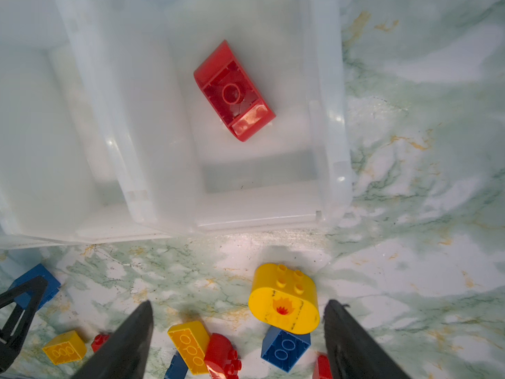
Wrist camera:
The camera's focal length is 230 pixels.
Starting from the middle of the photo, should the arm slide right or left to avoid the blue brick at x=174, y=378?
Right.
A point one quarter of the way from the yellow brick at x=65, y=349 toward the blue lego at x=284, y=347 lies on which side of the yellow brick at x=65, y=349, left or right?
Right.
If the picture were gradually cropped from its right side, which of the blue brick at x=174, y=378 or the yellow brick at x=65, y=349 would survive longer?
The yellow brick.
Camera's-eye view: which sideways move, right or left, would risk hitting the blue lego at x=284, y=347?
Right.
